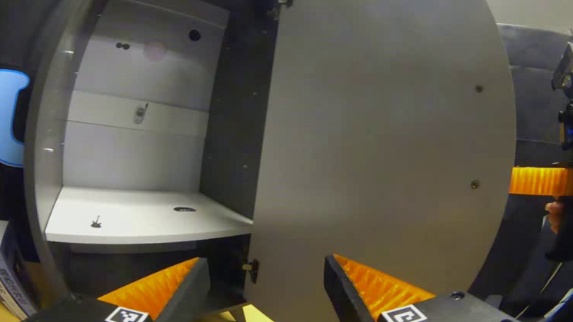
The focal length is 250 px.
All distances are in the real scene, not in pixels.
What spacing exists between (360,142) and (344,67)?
122 mm

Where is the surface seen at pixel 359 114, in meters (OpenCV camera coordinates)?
(0.094, -0.065, 0.299)

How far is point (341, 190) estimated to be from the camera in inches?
12.45

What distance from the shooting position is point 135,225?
0.325 m

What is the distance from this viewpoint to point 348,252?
30.0 centimetres

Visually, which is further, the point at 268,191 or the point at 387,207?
the point at 268,191

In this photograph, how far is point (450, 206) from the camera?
213 mm

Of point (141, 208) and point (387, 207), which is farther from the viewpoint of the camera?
point (141, 208)

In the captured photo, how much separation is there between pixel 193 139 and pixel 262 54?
12.35 inches

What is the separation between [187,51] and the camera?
56.1 cm

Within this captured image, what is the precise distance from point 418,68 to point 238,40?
47.3 cm

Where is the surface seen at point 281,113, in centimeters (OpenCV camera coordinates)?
(-0.7, -9.0, 40.4)

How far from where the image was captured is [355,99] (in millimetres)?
302

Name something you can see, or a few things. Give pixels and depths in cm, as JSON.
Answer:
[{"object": "cabinet", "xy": [143, 117], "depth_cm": 51.6}, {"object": "white shelf", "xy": [143, 222], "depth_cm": 34.5}]

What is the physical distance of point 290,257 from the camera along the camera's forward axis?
0.376m

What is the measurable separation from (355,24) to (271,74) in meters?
0.199

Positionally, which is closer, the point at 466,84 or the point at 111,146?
the point at 466,84

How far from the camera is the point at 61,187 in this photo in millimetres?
380
